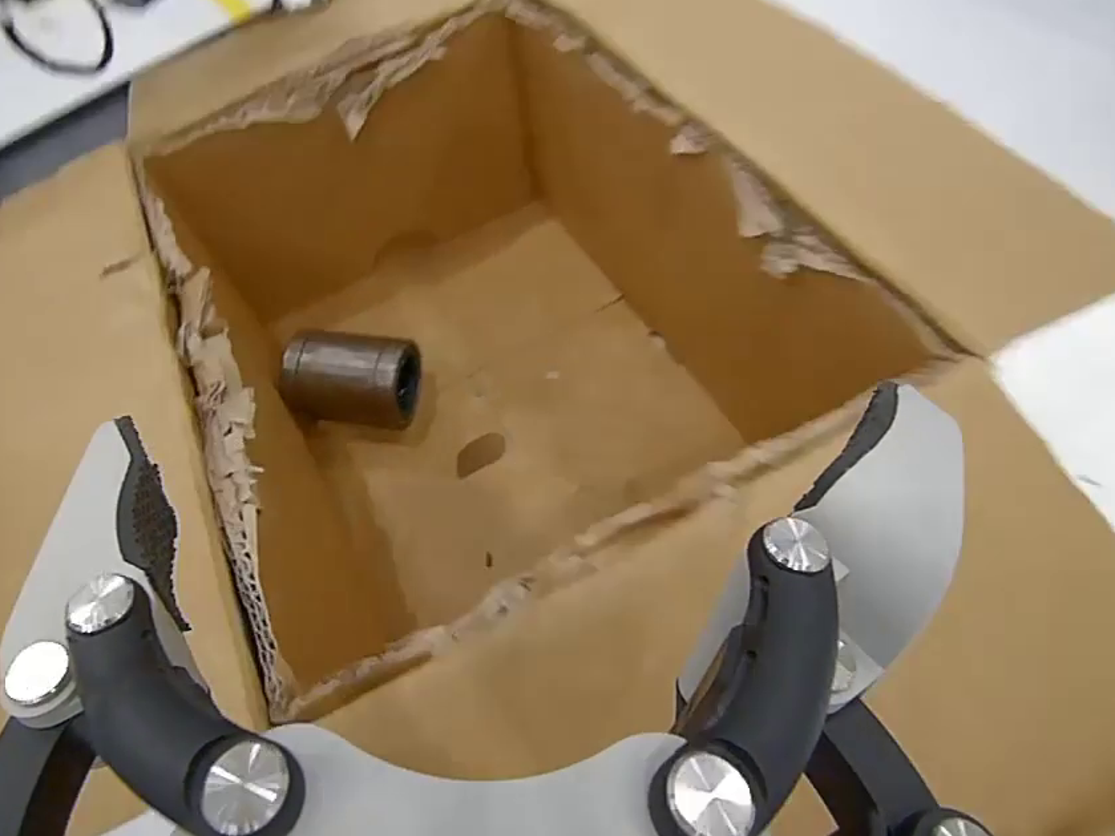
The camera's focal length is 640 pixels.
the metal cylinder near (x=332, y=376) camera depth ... 367 mm
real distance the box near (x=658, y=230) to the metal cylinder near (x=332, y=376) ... 197 mm
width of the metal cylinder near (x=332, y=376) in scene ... 50 mm
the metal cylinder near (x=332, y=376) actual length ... 79 mm
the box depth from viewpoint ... 333 mm
